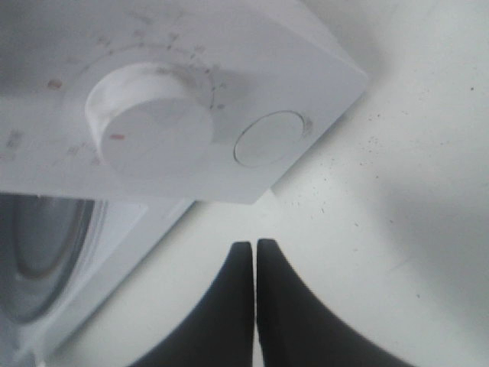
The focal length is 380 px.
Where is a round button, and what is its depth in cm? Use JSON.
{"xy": [268, 138], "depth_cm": 15.7}
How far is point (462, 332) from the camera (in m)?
0.148
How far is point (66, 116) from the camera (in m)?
0.112
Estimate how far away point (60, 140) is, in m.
0.118
